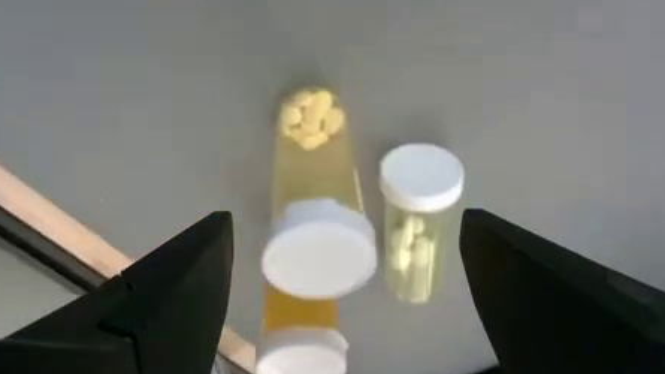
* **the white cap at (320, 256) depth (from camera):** 10.9 cm
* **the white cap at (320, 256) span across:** 2.5 cm
